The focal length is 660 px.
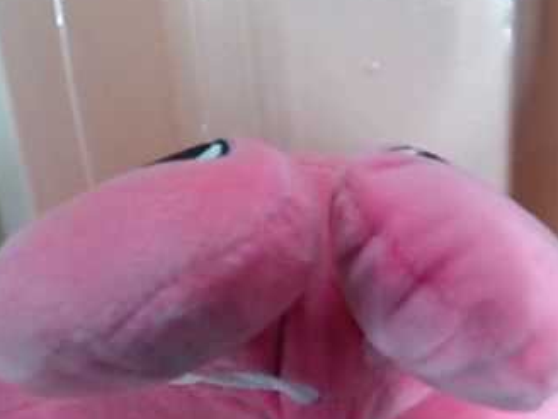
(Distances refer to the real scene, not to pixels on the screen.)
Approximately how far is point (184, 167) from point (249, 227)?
0.024 m

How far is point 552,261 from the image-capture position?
0.124 meters

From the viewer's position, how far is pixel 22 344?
11.6 cm

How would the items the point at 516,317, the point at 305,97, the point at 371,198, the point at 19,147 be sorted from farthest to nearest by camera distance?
the point at 305,97 → the point at 19,147 → the point at 371,198 → the point at 516,317

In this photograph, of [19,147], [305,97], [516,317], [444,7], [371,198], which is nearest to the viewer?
[516,317]

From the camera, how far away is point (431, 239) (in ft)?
0.414

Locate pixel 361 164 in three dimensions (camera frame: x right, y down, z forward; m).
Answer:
(0.019, -0.010, 0.149)

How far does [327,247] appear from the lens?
140mm

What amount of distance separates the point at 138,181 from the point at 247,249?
0.029 metres

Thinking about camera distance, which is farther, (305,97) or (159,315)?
(305,97)

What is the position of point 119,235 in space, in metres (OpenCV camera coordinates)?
(-0.029, 0.005, 0.126)

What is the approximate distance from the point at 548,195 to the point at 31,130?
0.242m

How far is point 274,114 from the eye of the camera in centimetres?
34.9

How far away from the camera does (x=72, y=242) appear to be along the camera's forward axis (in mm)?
125

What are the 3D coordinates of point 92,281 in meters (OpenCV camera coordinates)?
(-0.032, 0.013, 0.120)

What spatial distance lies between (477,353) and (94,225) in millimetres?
74

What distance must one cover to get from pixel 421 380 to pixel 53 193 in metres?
0.182

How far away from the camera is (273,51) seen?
339mm

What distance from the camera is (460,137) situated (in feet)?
1.109

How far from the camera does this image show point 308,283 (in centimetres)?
13.8

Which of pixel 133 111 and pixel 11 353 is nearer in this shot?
pixel 11 353

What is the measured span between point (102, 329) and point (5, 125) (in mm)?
147
